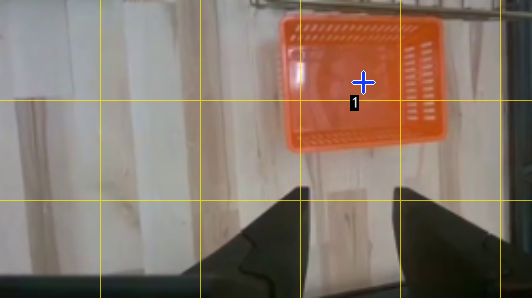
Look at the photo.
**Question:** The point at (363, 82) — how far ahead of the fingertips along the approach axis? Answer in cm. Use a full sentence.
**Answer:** The point at (363, 82) lies ahead of the gripper tips, along the gripper axis, by 28.3 cm.

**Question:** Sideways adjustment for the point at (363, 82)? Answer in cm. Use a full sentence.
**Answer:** For the fingers to line up with the point at (363, 82), the hand should shift 3.7 cm right.

